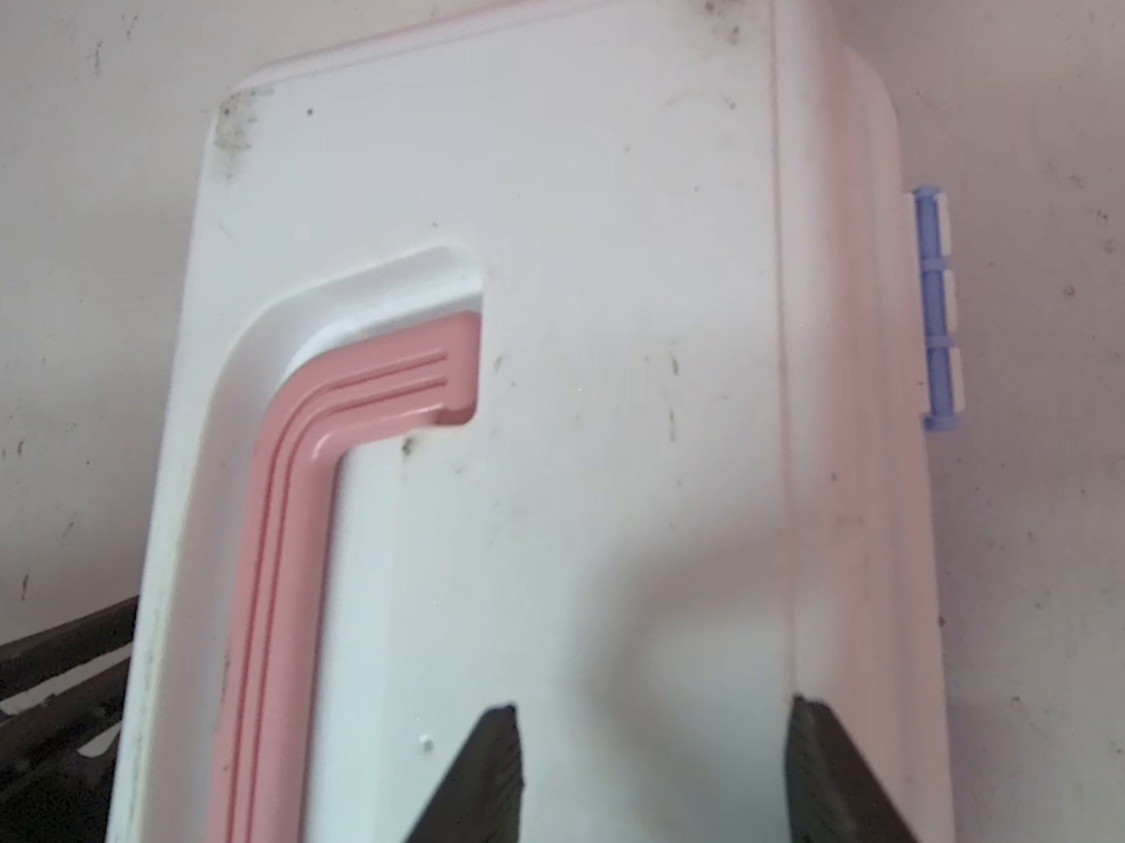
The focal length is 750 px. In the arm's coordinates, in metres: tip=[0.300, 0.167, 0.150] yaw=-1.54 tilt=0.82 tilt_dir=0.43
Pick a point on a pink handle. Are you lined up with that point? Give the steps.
Pink handle: pixel (374, 390)
Spot straight below the gripper: (666, 728)
Offset right in the image ≈ -0.058 m
Offset up in the image ≈ 0.050 m
Image right, in the arm's axes = (cos(yaw), sin(yaw)) = (cos(-1.54), sin(-1.54)) = (0.031, -1.000)
Image up, in the arm's axes = (-sin(yaw), cos(yaw)) = (1.000, 0.031)
Move = offset right × image right + offset up × image up = -0.058 × (0.031, -1.000) + 0.050 × (1.000, 0.031) = (0.048, 0.060) m
New position = tip + move = (0.300, 0.167) + (0.048, 0.060) = (0.348, 0.227) m
Length of the move = √(0.048² + 0.060²) = 0.077 m
Lined up (within 0.02 m)? 0.077 ≥ 0.02, so no
